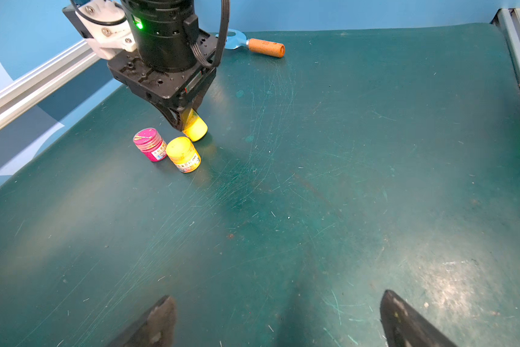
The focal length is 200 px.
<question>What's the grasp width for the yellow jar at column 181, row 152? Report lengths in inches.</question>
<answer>1.2 in or so.</answer>
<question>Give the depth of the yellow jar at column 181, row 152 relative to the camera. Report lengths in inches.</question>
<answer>It's 9.9 in away.</answer>
